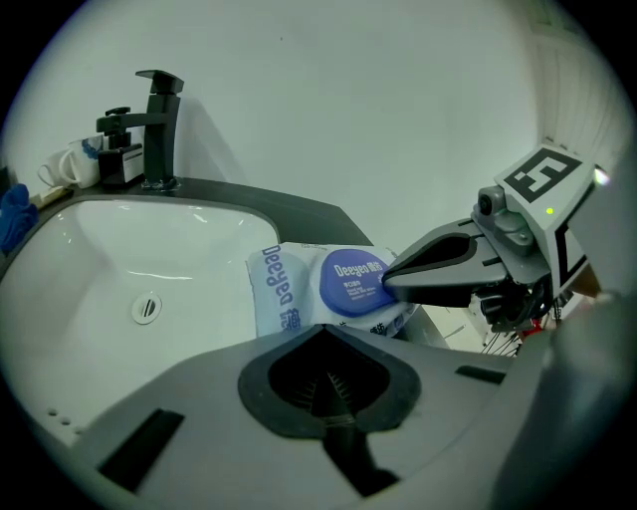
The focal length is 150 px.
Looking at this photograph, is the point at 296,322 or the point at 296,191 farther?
the point at 296,191

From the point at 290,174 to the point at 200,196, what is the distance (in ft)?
0.592

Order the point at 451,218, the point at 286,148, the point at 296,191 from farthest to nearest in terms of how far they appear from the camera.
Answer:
the point at 451,218, the point at 296,191, the point at 286,148

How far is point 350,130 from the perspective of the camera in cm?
26.4

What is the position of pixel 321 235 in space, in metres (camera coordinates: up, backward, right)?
(0.030, -0.244, 0.003)

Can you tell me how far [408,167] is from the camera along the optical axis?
1.175 ft

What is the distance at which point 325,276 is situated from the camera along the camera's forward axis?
13.3 cm

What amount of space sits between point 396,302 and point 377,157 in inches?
13.73

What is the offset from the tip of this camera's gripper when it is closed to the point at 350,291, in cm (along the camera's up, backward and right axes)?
(2.1, -1.6, 1.9)

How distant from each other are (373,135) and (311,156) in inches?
6.16

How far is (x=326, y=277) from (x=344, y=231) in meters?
0.176

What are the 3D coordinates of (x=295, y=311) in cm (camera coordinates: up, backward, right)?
(-4.5, -11.2, -1.9)

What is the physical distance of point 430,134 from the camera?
0.968 feet

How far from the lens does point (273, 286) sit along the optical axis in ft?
0.392

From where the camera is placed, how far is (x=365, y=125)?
260 mm

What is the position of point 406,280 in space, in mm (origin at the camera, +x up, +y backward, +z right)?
(-23, -118, 75)

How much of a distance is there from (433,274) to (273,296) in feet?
0.428

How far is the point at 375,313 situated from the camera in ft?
0.426

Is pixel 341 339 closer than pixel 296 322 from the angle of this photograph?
Yes

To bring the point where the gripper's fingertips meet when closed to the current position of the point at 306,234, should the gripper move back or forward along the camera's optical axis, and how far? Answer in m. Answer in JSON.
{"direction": "forward", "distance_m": 0.120}

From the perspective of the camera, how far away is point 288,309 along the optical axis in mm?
112

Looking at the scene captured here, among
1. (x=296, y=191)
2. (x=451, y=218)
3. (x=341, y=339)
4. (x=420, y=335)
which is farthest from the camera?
(x=451, y=218)

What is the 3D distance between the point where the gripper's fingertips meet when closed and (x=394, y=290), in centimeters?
6.7

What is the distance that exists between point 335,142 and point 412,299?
32.2cm

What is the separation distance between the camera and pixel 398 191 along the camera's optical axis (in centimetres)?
40.8

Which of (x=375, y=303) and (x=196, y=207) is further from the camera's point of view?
(x=196, y=207)

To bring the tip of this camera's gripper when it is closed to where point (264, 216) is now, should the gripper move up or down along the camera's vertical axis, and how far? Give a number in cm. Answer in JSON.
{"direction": "up", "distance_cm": 11.2}
